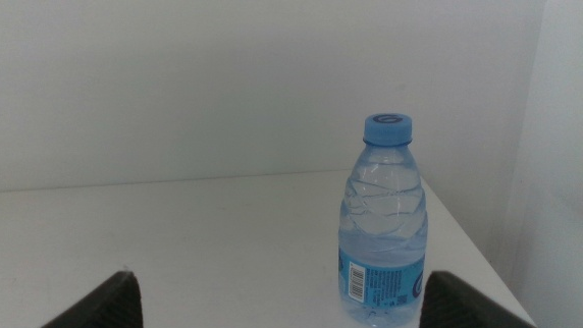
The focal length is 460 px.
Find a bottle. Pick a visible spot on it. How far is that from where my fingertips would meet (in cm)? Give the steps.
Where the fingertips would meet: pixel (282, 305), depth ≈ 11.9 cm
Bottle: pixel (382, 228), depth ≈ 33.5 cm
Ahead = object depth - fingertip depth = 33.5 - 11.9 = 21.6 cm
Right of the fingertips ≈ 8.5 cm
Down from the fingertips ≈ 0.2 cm
Distance = sqrt(ahead^2 + right^2 + down^2) = sqrt(21.6^2 + 8.5^2 + 0.2^2) = 23.2 cm
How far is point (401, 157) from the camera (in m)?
0.323
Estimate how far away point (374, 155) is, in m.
0.326
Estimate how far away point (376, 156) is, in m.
0.325
